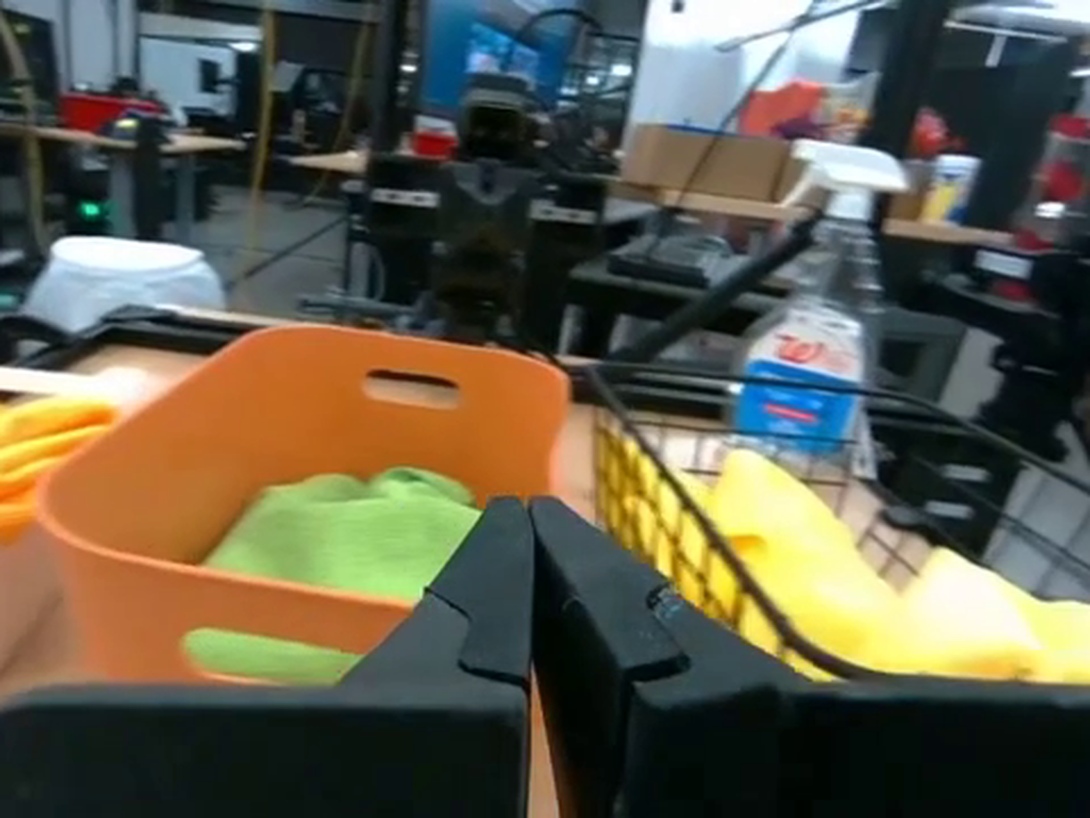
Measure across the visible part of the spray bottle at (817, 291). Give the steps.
Physical size ≈ 26.5 cm
Opposite edges: (792, 453), (841, 146)
Size in the image = √((841 - 792)² + (453 - 146)²) = 311 px
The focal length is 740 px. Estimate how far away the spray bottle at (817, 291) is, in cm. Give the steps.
Distance = focal length · physical size / size in the image = 740 · 26.5 / 311 = 63.1 cm
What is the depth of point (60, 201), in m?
4.094
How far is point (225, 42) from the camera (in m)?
4.670
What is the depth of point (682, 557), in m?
0.311
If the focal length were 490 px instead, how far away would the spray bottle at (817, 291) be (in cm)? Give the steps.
Distance = focal length · physical size / size in the image = 490 · 26.5 / 311 = 41.8 cm
